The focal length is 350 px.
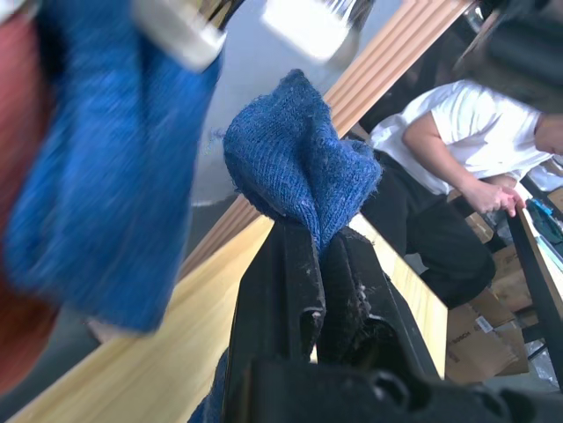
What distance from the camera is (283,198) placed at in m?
0.083

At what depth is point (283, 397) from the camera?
4.5 centimetres

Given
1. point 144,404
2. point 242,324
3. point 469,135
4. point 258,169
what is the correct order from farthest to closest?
1. point 469,135
2. point 144,404
3. point 258,169
4. point 242,324

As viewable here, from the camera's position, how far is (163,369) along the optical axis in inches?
10.03

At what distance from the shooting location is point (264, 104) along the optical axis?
99 mm

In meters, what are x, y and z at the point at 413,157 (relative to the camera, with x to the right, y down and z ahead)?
(0.381, -0.162, 0.981)

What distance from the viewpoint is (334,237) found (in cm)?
8.0

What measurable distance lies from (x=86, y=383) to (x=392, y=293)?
0.800 ft

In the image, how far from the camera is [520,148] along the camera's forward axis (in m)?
0.924

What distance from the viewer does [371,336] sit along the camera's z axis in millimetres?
62

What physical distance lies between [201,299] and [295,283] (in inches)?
10.54

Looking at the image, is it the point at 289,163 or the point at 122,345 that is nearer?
the point at 289,163

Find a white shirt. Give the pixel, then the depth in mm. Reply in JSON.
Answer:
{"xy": [457, 150], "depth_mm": 951}

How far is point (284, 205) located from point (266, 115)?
2.8cm

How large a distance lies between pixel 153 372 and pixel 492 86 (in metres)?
0.264

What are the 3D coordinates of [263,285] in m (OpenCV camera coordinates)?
(-0.003, 0.014, 0.066)

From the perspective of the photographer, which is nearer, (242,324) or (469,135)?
(242,324)

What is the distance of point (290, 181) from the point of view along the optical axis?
8.5 cm
